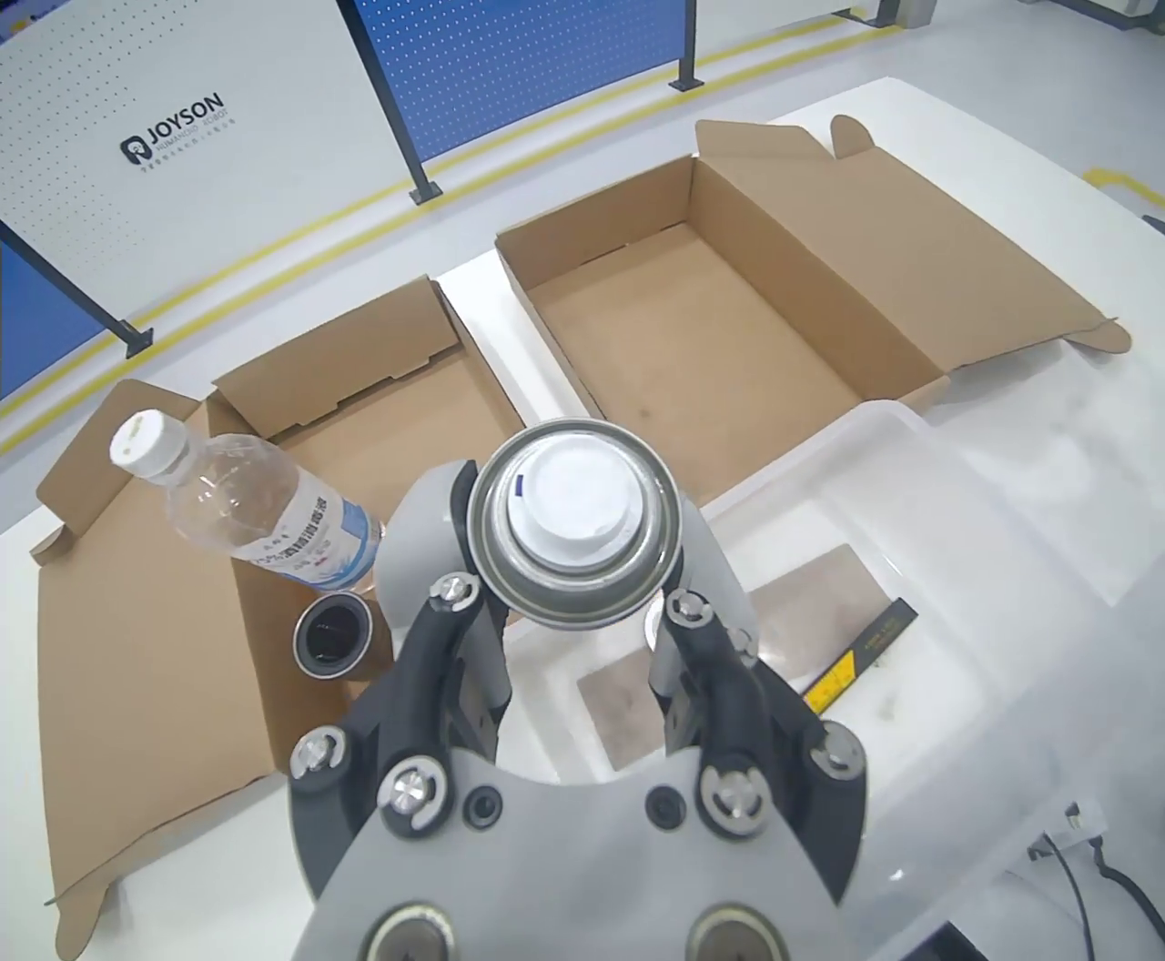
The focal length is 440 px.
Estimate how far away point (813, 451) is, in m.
0.236
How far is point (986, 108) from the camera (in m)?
1.687
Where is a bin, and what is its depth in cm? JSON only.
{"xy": [911, 418], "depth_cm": 23.5}
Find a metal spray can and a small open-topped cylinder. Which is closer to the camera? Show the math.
Metal spray can: pixel (574, 539), depth ≈ 8.9 cm
Small open-topped cylinder: pixel (334, 633), depth ≈ 26.9 cm
Comparison: 8.9 < 26.9
Closer to the camera: metal spray can
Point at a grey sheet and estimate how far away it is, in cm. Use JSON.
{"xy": [819, 593], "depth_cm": 29.4}
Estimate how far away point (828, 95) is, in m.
1.839
